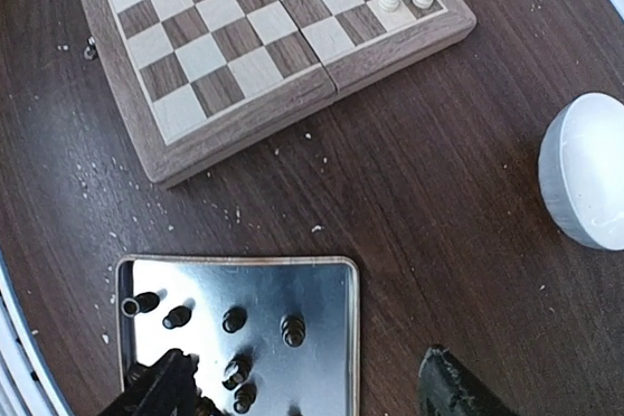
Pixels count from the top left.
fingers to the white bowl near <596, 156> how far
Reply in plain English. The gap between the jaw tips and the white bowl near <596, 156> is about 303 mm.
How much approach distance remains between the fingertips and the board near <233, 19>? Reply in plain English. Projected onto the approach axis, the distance from the fingertips to the board near <233, 19> comes to 225 mm.
You're trying to reach the board near <233, 19>. Move left or right? Reply in plain English. With the gripper as reference, the board near <233, 19> sits to the left.
Would the metal tray near <310, 379> remain out ahead of the end effector after it moves 150 mm forward? no
Looking at this wrist-camera photo, should the end effector go up or down to be pointed right at the board near <233, 19>? Reply in plain English. Aiming the end effector at the board near <233, 19> requires, in the camera image, a move up.
